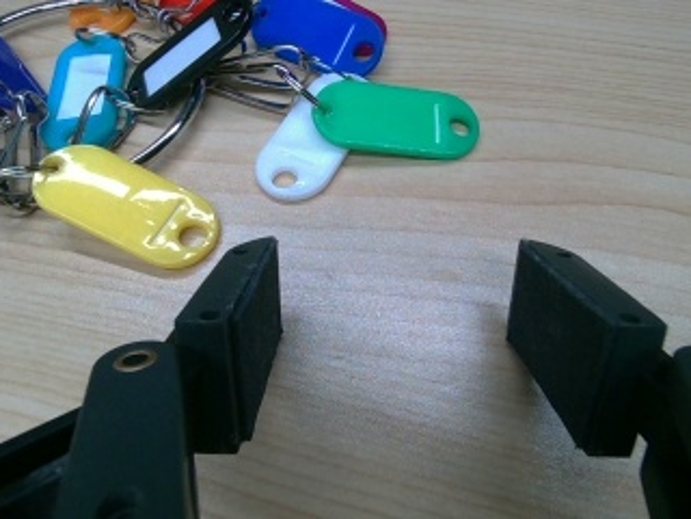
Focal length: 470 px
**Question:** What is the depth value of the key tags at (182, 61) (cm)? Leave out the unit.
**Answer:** 13.9

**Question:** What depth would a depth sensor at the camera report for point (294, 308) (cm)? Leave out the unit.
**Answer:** 11.3

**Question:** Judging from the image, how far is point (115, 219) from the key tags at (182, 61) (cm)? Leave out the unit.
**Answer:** 5.4

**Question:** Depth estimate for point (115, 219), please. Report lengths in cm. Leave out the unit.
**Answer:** 11.6

